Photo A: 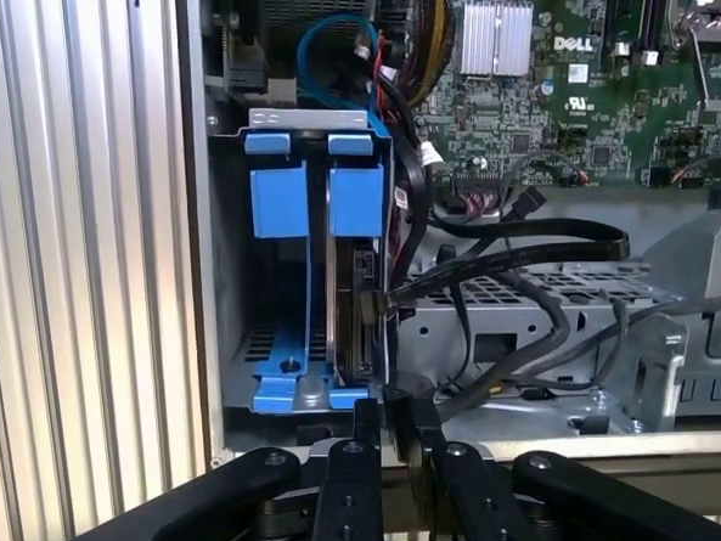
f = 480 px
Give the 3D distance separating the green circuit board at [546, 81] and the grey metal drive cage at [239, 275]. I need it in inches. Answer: 9.2 inches
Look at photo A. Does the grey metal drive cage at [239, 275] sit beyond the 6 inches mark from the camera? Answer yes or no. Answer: Yes
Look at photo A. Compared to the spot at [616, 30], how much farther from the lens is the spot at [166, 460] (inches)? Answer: 2.8 inches
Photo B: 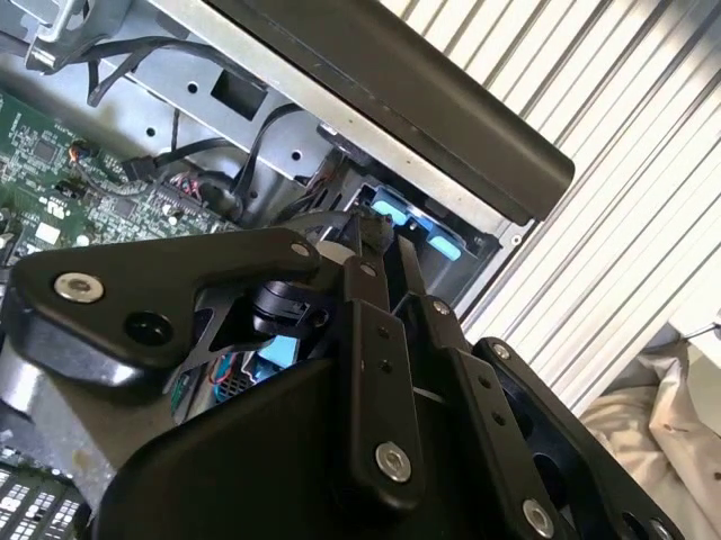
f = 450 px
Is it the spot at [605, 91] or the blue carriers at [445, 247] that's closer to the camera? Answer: The blue carriers at [445, 247]
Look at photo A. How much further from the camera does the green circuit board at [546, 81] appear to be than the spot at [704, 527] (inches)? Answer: 9.1 inches
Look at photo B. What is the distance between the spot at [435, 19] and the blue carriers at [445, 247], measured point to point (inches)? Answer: 8.0 inches
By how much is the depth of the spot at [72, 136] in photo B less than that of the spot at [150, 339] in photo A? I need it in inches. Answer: 2.1 inches
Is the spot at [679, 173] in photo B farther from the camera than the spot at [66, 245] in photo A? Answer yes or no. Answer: Yes
